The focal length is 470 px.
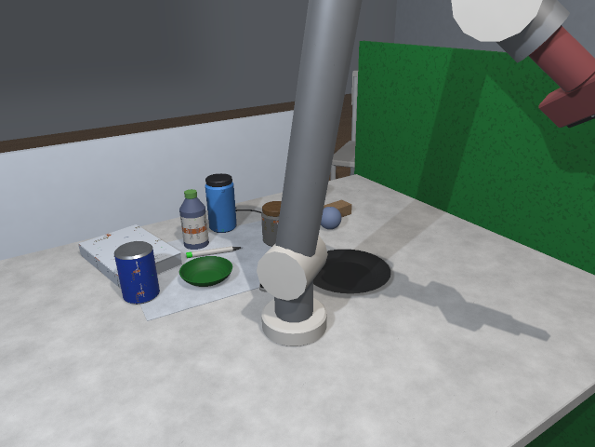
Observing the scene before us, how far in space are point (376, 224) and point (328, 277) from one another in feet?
1.022

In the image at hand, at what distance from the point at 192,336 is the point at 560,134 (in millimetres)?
874

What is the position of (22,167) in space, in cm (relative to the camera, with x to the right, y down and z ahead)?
(-75.5, -15.5, 130.0)

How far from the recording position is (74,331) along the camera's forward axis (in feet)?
2.906

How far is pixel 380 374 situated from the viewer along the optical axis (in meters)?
0.770

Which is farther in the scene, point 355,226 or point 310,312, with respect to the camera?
point 355,226

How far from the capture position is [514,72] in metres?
1.080

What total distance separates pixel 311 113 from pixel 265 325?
39.1 cm

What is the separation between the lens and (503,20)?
50.6 cm

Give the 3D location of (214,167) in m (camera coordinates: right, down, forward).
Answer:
(-0.284, -0.192, 1.614)

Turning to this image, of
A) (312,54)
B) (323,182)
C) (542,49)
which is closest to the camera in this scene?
(542,49)

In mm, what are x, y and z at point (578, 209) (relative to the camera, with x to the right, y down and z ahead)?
(613, -31, 1031)

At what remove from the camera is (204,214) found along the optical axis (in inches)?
45.52

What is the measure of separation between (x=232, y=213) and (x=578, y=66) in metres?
0.876

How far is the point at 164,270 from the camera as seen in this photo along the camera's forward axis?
107.2 centimetres

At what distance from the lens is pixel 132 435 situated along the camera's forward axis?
0.669 meters

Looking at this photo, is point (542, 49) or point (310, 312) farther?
point (310, 312)

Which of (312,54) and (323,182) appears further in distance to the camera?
(323,182)

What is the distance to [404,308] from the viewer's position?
0.934 m

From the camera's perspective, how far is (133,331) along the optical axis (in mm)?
883

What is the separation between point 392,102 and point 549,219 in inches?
22.52

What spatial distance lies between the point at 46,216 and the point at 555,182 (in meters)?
1.348

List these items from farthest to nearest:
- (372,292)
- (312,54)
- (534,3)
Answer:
(372,292) → (312,54) → (534,3)
